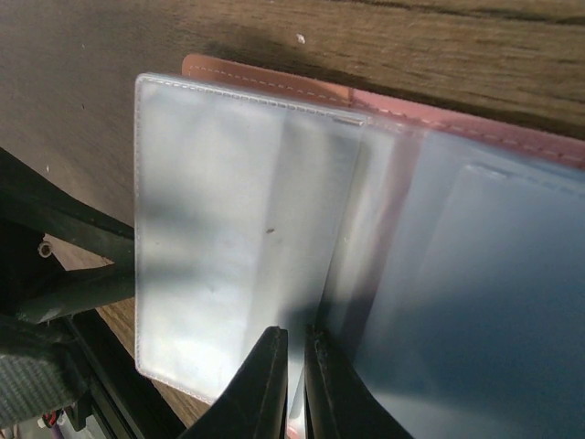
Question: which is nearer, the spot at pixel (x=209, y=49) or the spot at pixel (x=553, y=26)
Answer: the spot at pixel (x=553, y=26)

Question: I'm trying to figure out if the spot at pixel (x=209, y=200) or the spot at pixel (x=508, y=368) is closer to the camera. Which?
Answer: the spot at pixel (x=508, y=368)

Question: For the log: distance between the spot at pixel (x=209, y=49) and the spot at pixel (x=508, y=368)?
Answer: around 11 cm

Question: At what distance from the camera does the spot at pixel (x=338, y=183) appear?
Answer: around 8 cm

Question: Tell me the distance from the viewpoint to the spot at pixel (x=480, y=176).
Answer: around 6 cm

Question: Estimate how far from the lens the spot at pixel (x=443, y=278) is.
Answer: around 7 cm

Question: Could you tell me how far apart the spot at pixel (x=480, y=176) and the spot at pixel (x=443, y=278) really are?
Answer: around 2 cm

